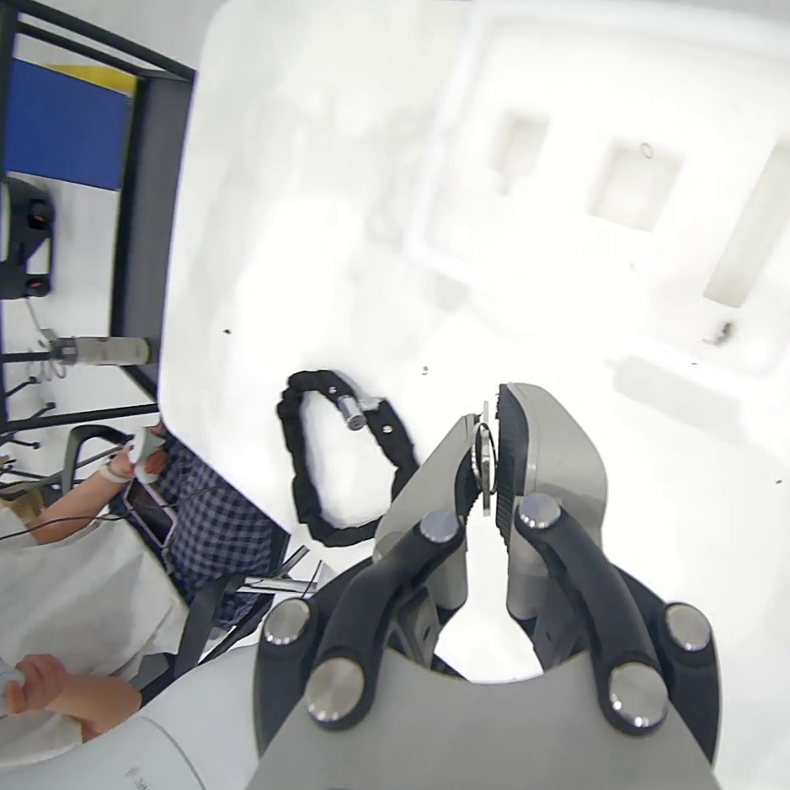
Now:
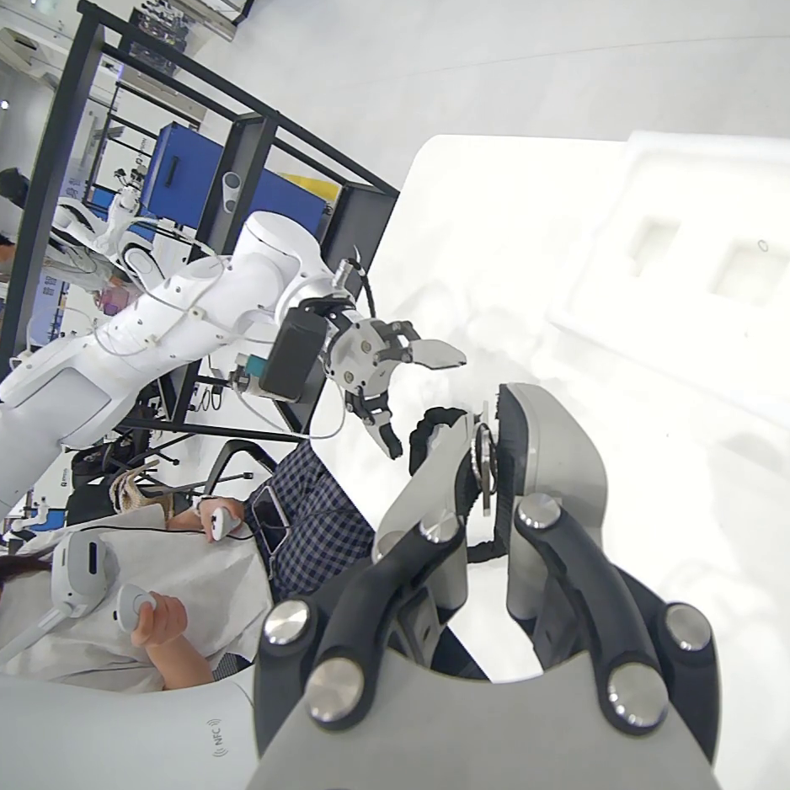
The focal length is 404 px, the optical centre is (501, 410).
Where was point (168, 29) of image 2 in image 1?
out of view
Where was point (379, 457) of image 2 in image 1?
[248, 432]
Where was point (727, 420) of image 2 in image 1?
[618, 362]
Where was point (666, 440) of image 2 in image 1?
[557, 388]
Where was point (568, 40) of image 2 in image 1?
out of view
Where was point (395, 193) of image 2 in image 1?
[201, 80]
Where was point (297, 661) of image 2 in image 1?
on the gripper
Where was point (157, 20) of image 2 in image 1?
out of view
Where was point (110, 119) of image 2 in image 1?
out of view
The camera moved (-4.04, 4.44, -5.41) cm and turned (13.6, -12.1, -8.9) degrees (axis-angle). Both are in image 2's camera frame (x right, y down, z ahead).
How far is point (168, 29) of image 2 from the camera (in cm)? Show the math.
Same point in image 1: out of view, so can't triangulate
Depth by eye ≈ 387.9 cm
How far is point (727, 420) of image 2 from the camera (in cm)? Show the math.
Same point in image 1: (618, 362)
Lens distortion: small
Corrected for the turn = (618, 362) rotated by (-13.6, 12.1, 8.9) degrees = (718, 486)
Parallax in y = 486 − 420 = 66 px
Pixels from centre = 486 − 410 = 76 px
Depth = (focal length × move down − pixels from centre × move ahead) ÷ parallax = (404 × 4.44 − 76 × (-5.41)) ÷ 66 = (1793.76 − (-411.16)) ÷ 66 = 2204.92 ÷ 66 = 33.4 cm
